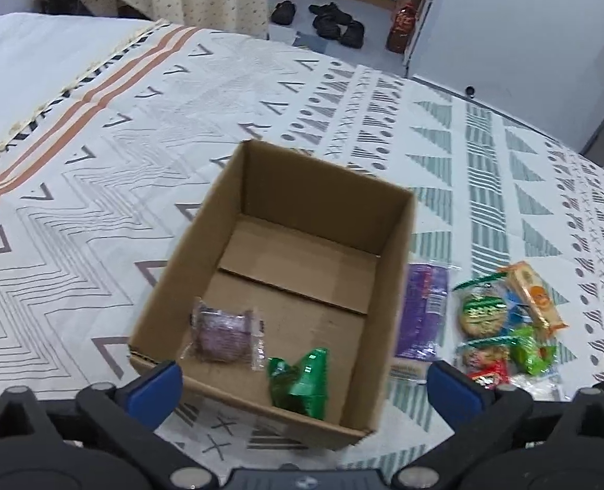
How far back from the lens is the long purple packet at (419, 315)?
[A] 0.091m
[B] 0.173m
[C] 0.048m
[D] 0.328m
D

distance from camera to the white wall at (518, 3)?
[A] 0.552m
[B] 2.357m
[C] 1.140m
C

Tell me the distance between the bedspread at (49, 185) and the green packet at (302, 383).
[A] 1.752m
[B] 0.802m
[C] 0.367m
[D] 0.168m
C

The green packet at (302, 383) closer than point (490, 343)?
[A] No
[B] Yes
B

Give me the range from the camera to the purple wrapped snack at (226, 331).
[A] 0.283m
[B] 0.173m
A

